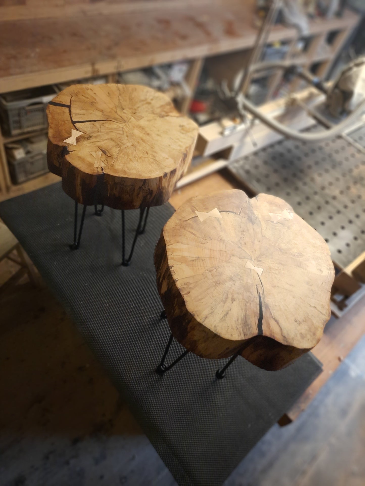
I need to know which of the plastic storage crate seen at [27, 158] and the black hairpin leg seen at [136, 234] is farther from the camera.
The plastic storage crate sits farther back.
